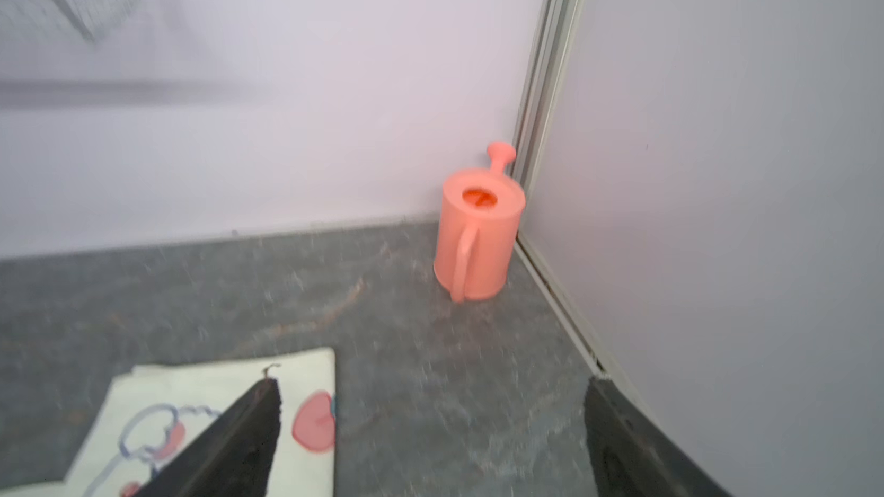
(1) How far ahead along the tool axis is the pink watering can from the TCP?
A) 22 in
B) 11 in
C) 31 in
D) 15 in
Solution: B) 11 in
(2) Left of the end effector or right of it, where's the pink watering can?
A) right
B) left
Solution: A) right
